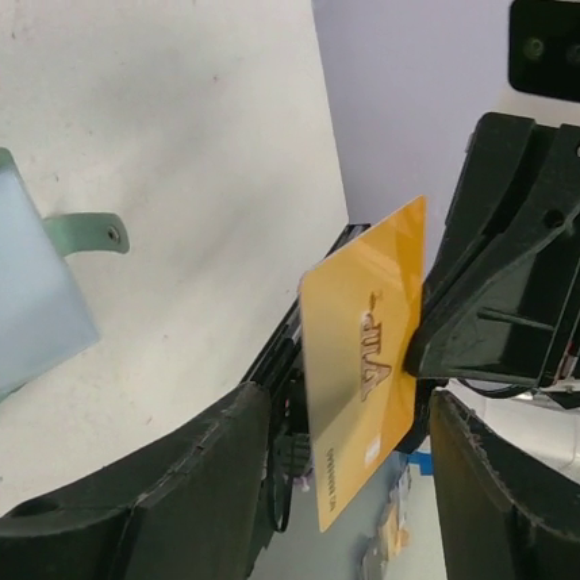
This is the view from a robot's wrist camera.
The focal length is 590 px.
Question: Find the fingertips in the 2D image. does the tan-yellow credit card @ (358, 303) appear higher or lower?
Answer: higher

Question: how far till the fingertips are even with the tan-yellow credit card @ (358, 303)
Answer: 15 millimeters

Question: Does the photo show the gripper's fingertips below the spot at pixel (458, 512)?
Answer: no

